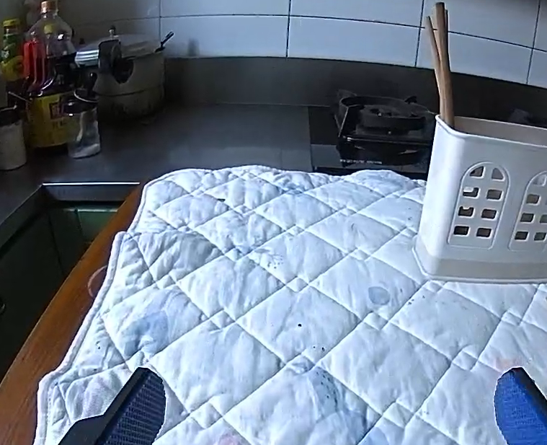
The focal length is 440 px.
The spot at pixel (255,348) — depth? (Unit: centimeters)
Close to 32 centimeters.
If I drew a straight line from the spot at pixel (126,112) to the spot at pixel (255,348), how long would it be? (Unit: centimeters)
Estimated: 76 centimeters.
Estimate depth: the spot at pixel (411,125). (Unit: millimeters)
The spot at pixel (411,125) sits about 828 millimeters away.
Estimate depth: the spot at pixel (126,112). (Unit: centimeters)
The spot at pixel (126,112) sits about 93 centimeters away.
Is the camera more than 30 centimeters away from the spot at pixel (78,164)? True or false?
true
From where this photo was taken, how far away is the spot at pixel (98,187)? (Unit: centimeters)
Estimated at 66 centimeters.
